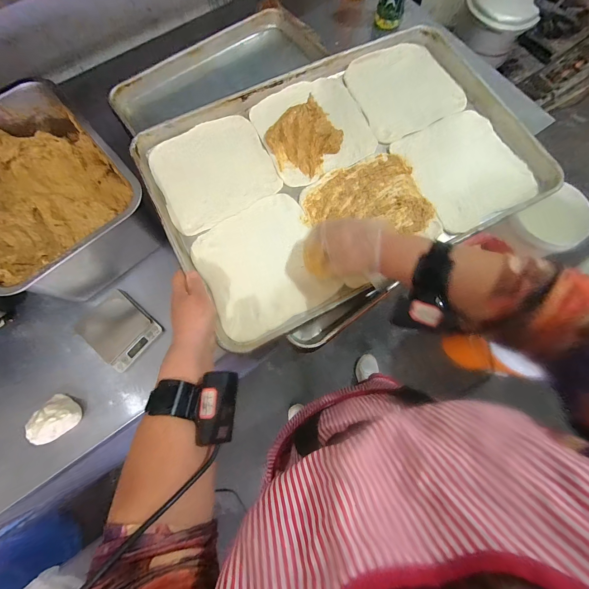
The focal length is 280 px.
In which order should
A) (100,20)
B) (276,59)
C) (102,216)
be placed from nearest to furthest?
(102,216) → (276,59) → (100,20)

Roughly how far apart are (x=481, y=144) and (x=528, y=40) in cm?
125.2

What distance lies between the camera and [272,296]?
422 mm

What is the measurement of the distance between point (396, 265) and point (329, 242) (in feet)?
0.288

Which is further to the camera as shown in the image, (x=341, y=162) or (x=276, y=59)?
(x=276, y=59)

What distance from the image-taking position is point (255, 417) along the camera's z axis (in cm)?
119.1

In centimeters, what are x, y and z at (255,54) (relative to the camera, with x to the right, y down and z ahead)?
(-8.3, -51.0, 59.9)

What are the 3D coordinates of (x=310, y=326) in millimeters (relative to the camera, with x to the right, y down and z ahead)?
(24, 50, 439)

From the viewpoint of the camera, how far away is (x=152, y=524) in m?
0.238

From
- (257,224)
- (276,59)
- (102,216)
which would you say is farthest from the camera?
(276,59)

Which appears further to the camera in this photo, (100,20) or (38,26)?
(100,20)

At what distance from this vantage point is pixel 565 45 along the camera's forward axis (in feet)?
4.149

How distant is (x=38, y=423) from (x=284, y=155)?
596mm

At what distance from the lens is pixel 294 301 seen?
41.9cm

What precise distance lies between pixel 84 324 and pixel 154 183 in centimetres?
29.9

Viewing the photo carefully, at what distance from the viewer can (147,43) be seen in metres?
0.766

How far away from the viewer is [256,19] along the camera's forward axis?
22.59 inches

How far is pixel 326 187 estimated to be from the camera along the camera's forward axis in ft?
1.522

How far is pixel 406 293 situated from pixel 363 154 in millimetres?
287

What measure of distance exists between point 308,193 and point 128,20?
29.30 inches

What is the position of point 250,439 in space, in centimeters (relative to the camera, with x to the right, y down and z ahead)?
(-17.8, 59.4, 114.8)

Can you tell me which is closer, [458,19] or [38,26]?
[38,26]

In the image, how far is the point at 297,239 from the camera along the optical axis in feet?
1.460
